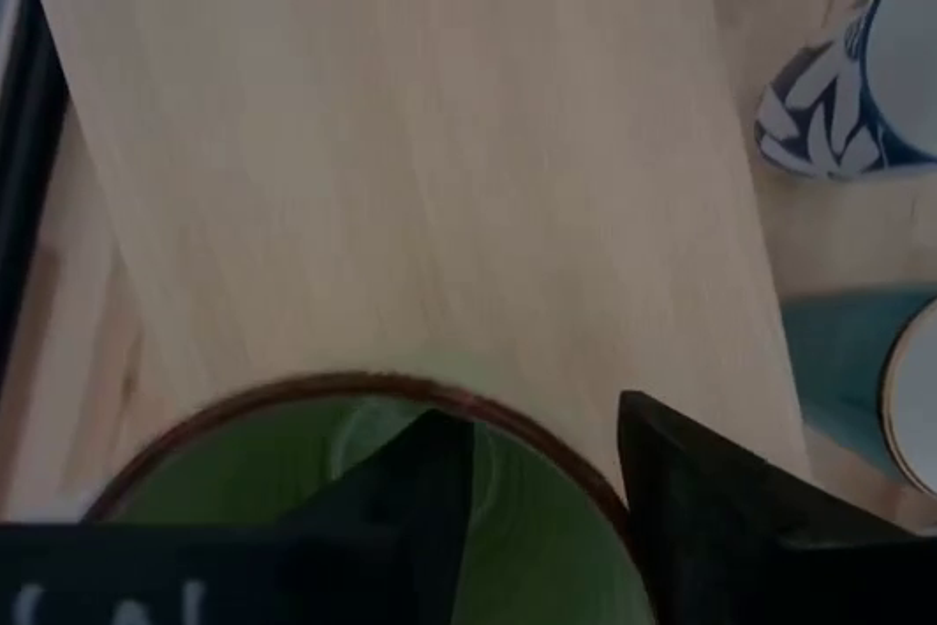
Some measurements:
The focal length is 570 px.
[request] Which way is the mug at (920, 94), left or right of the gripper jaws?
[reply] The mug at (920, 94)? right.
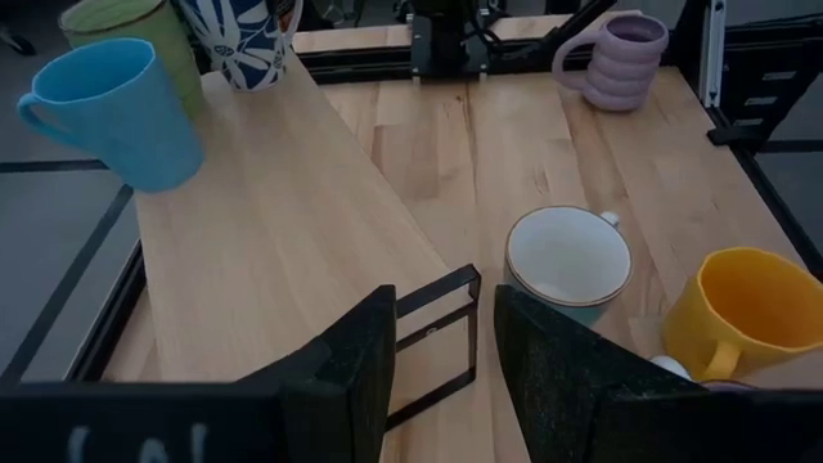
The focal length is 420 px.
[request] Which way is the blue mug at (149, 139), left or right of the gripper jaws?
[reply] The blue mug at (149, 139)? left.
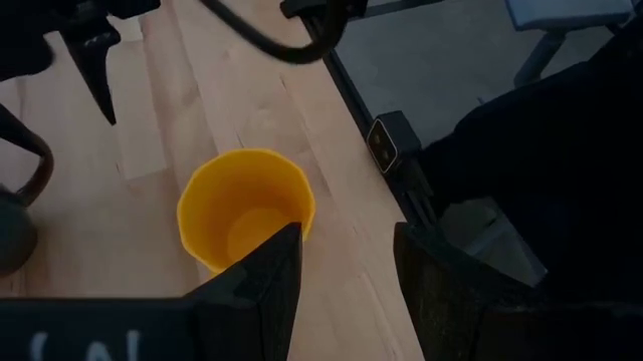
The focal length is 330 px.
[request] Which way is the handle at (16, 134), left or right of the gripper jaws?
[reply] The handle at (16, 134)? left.
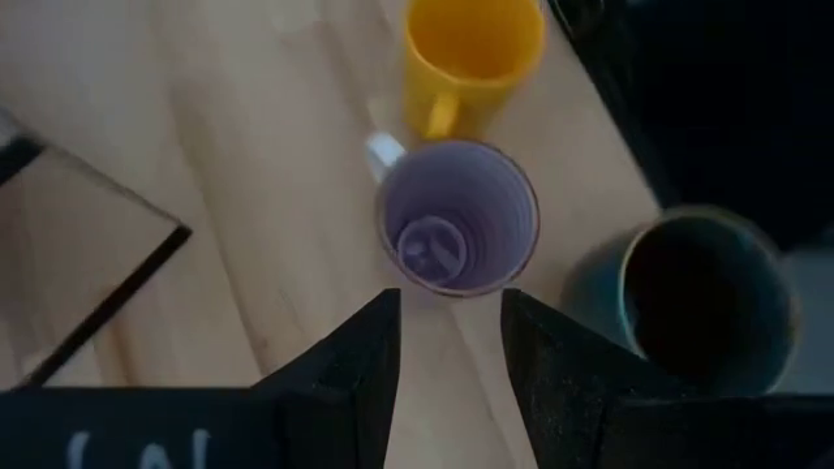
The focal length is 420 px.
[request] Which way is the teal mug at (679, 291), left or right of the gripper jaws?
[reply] The teal mug at (679, 291)? right.
